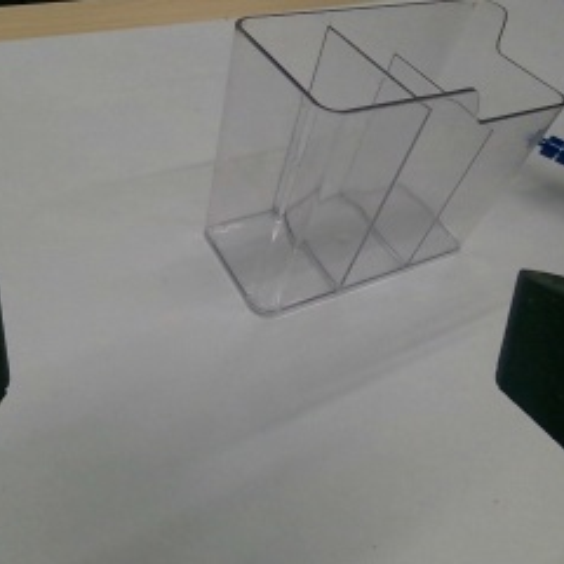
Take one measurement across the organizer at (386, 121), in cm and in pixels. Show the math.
Real size ≈ 13.4 cm
Edges: (213, 170), (536, 140)
Size in the image = √((536 - 213)² + (170 - 140)²) = 324 px
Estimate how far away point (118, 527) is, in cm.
16.3
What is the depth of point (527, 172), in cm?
32.0
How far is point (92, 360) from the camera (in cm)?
19.9
